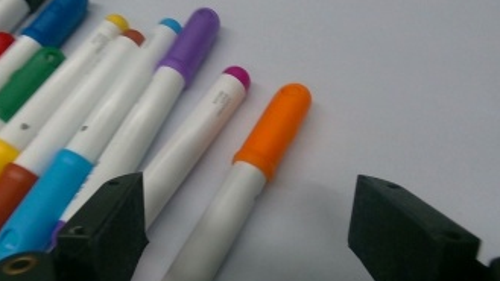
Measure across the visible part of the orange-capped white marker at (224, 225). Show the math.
Physical size ~ 1.4 cm
Opposite edges: (204, 214), (237, 233)
Size in the image = sqrt((237 - 204)**2 + (233 - 214)**2) = 38 px
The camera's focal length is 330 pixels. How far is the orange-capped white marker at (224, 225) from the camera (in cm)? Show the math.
Distance = focal length * physical size / size in the image = 330 * 1.4 / 38 = 12.2 cm
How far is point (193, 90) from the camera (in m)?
0.166
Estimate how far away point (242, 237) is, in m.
0.128
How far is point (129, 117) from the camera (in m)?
0.146
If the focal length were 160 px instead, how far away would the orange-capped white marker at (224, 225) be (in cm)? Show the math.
Distance = focal length * physical size / size in the image = 160 * 1.4 / 38 = 5.9 cm
